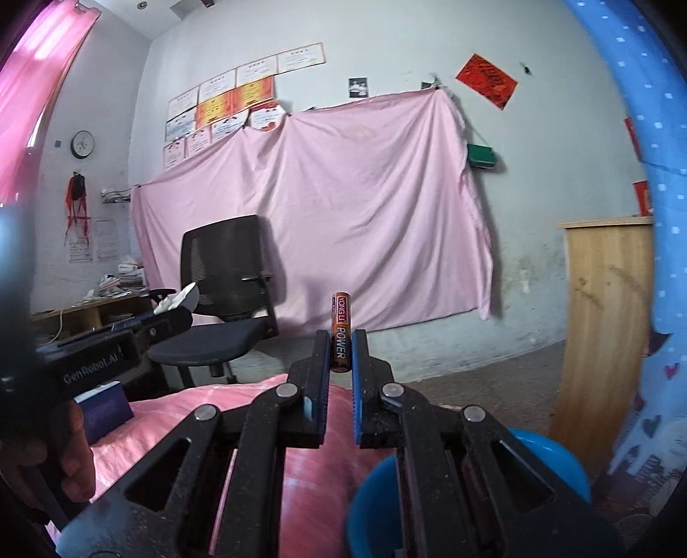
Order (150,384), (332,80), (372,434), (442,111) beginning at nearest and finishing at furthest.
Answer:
(372,434) < (442,111) < (332,80) < (150,384)

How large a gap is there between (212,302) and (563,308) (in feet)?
6.410

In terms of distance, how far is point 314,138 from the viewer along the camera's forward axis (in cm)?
119.4

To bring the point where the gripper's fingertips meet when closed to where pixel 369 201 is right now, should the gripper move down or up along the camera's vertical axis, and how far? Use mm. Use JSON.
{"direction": "up", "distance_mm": 371}

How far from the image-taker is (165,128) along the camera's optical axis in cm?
134.6

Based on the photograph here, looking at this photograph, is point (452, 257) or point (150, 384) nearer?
point (452, 257)

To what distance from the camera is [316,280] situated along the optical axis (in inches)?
48.74

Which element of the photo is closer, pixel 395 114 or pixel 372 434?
pixel 372 434

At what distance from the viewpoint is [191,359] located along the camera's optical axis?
0.771m

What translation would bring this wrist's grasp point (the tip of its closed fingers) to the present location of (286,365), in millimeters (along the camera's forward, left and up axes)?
(1213, 285, -460)

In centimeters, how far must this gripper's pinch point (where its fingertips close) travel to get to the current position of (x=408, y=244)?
109.4

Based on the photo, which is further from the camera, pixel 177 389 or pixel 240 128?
pixel 177 389

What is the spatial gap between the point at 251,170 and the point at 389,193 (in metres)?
0.716

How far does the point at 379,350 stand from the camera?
1275mm

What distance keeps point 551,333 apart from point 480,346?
51.0 centimetres

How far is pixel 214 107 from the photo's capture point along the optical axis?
1281 mm

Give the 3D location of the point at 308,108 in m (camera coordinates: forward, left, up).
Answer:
(1.212, 0.163, 0.883)

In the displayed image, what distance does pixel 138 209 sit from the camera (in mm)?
1289

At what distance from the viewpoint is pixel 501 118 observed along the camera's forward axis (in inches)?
42.28

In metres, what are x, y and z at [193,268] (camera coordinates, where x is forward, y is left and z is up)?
(1.193, 0.739, 0.022)

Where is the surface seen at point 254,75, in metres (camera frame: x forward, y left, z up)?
(1.233, 0.520, 1.223)

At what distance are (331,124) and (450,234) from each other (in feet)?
2.601

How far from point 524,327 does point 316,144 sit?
146.7 centimetres

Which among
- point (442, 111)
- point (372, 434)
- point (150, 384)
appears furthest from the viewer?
point (150, 384)

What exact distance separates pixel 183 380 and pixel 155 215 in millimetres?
1060

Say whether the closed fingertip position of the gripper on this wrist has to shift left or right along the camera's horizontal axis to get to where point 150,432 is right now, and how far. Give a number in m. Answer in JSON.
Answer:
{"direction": "left", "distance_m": 0.302}

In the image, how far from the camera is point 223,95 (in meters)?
1.268
